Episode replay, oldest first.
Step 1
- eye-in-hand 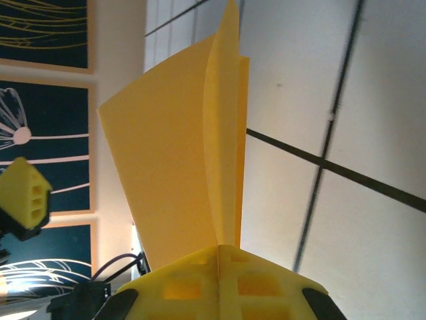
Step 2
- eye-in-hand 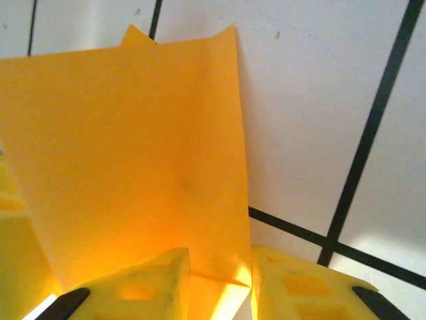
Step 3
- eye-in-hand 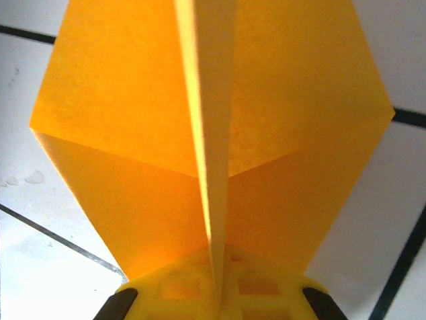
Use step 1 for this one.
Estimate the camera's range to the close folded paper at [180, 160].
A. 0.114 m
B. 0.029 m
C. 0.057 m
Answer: A. 0.114 m
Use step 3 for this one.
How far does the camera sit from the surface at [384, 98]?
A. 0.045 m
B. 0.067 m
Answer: B. 0.067 m
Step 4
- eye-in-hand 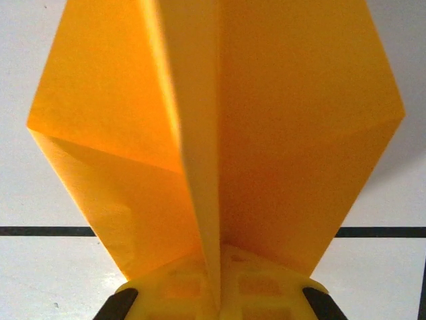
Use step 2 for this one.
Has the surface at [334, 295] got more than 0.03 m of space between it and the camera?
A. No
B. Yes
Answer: B. Yes
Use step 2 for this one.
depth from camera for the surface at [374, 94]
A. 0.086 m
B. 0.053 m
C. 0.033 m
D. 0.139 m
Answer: A. 0.086 m
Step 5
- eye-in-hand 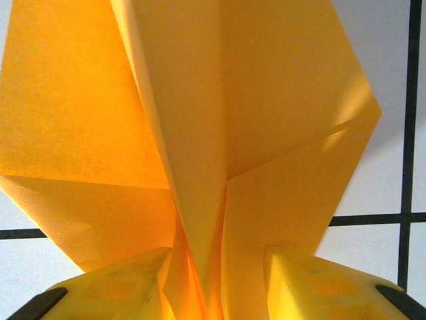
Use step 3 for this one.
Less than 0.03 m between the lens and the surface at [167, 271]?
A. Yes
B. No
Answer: B. No
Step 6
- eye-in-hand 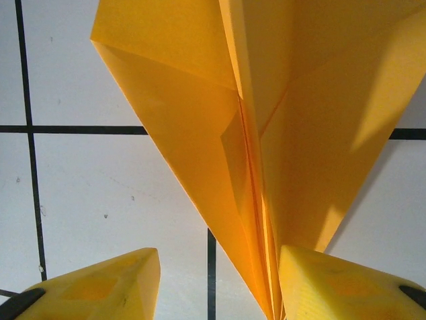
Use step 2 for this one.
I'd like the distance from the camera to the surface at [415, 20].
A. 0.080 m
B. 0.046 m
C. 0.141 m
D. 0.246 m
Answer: A. 0.080 m
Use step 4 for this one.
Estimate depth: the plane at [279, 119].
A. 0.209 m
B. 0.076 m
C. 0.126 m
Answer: B. 0.076 m
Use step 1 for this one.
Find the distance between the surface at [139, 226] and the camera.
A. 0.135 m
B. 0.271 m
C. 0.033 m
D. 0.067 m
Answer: A. 0.135 m
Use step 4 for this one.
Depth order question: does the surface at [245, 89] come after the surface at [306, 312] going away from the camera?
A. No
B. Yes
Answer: B. Yes
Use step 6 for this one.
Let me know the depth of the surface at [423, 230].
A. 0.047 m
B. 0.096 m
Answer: B. 0.096 m
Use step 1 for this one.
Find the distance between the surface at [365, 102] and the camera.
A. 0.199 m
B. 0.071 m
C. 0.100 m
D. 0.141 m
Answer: C. 0.100 m
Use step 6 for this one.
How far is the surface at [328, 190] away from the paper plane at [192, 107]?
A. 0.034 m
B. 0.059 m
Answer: B. 0.059 m
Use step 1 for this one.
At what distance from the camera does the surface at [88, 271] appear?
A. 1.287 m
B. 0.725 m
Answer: B. 0.725 m
